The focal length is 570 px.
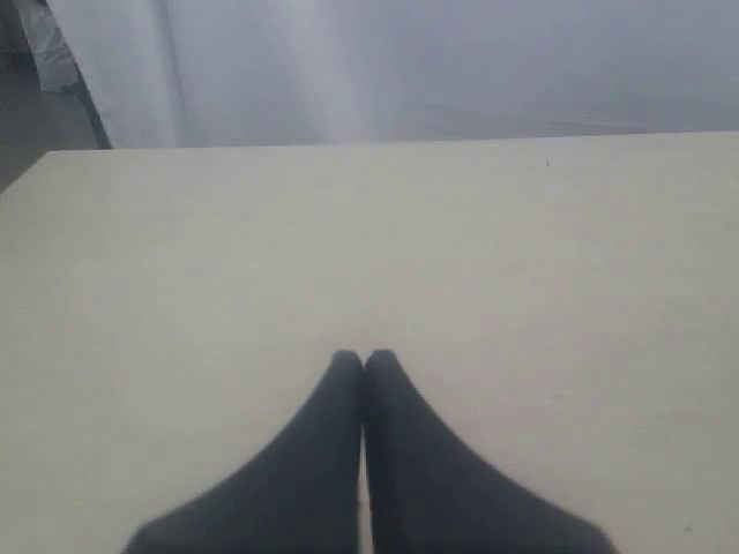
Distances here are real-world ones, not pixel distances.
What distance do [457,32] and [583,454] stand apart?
622mm

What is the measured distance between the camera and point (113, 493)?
12.16 inches

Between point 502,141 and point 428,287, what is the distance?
32.9cm

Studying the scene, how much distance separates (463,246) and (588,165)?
0.759 feet

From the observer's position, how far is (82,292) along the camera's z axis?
470mm

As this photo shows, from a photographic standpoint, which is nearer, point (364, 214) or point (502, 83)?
point (364, 214)

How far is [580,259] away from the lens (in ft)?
1.594

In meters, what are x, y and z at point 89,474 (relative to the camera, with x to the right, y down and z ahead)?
(-0.154, 0.124, 0.319)

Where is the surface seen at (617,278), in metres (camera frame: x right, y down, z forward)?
(0.201, 0.022, 0.460)

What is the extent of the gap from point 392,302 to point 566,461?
172mm

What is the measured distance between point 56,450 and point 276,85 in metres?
0.611

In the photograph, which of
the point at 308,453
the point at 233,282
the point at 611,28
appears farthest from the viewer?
the point at 611,28

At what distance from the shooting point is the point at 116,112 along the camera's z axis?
867mm

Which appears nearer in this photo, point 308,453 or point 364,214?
point 308,453

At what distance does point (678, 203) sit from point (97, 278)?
544 millimetres

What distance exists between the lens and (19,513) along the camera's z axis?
30.0 cm

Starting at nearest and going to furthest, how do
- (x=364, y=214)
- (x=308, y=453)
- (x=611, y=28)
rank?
(x=308, y=453) → (x=364, y=214) → (x=611, y=28)

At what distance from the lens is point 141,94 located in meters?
0.844

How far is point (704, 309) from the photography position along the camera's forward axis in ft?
1.392

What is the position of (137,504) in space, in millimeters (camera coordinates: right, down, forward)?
(-121, 133, 302)

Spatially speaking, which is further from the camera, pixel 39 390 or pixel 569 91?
pixel 569 91

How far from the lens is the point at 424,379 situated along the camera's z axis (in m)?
0.372

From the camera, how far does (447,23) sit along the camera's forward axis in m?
0.779
